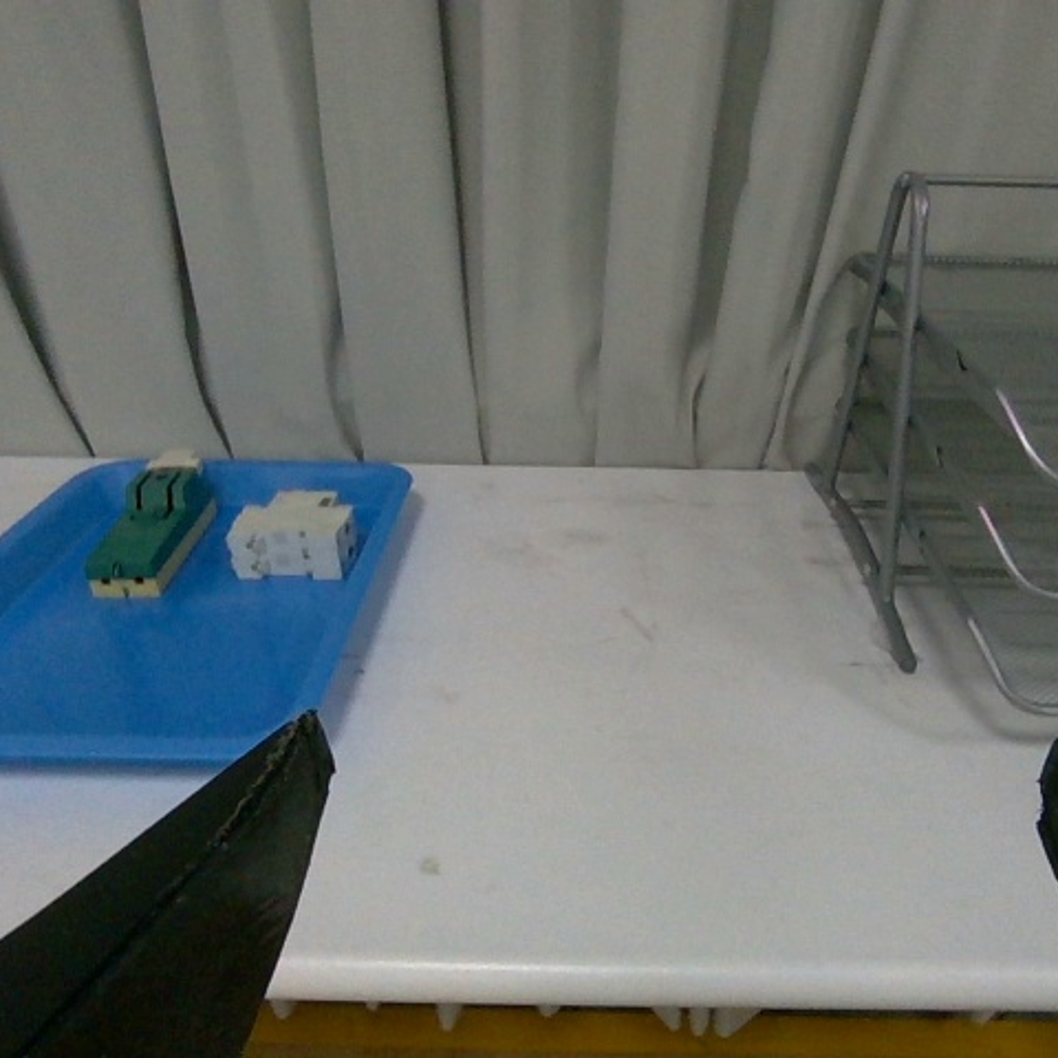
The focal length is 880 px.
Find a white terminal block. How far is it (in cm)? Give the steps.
Location: (300, 534)
Opposite edges: (228, 535), (355, 535)
Apparent span = 355 − 228 = 127 px
Physical span ≈ 8.4 cm
Depth = focal length × physical span / apparent span = 880 × 8.4 / 127 = 58.2 cm
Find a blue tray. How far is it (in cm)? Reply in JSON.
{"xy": [12, 666], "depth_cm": 52.3}
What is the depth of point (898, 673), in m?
0.531
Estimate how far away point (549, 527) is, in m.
0.679
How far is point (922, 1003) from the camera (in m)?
0.357
